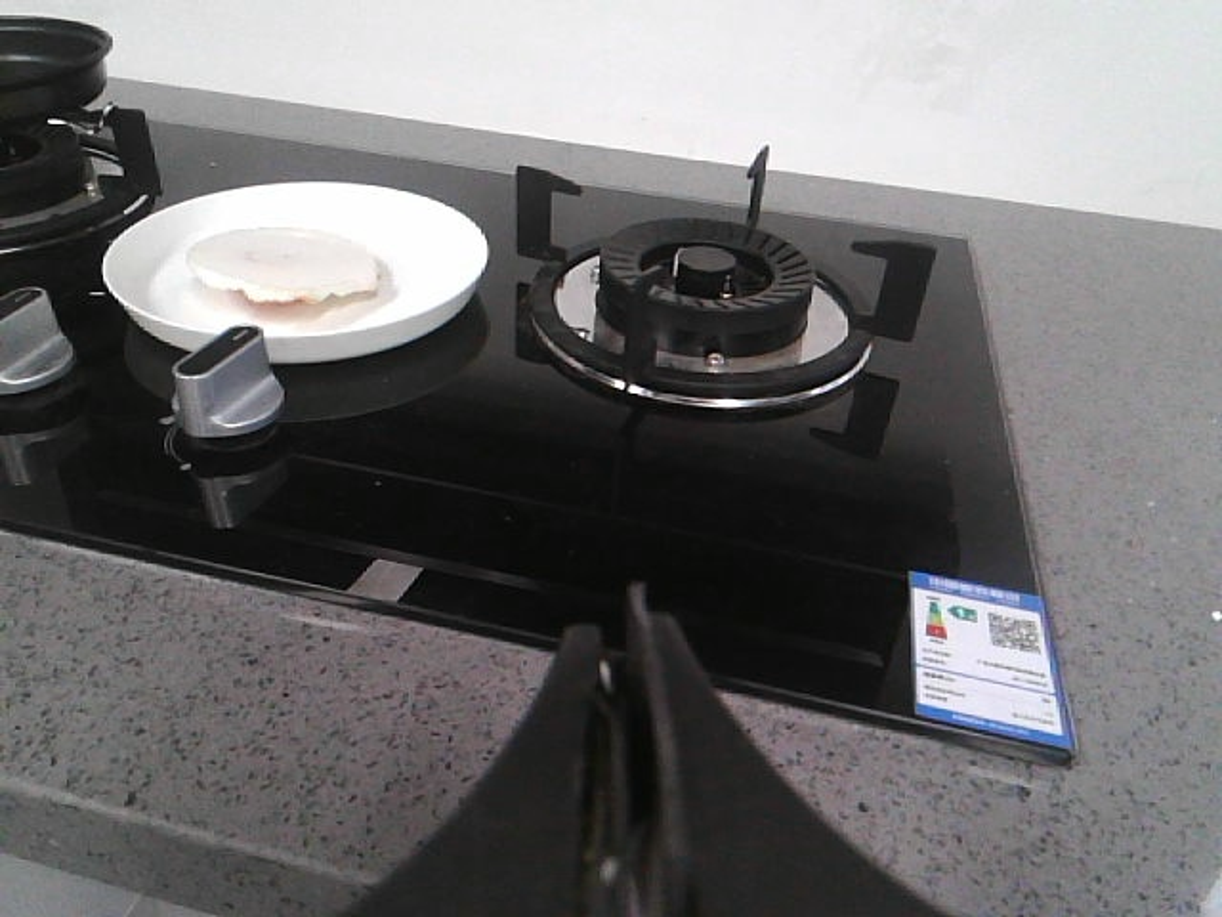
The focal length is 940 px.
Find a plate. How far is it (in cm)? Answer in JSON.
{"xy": [430, 249], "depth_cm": 51.6}
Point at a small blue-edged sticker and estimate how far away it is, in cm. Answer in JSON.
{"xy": [986, 673], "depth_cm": 30.3}
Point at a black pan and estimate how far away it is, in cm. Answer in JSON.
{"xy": [52, 71], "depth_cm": 50.3}
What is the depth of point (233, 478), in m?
0.362
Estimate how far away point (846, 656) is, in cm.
30.6
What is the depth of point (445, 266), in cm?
50.0
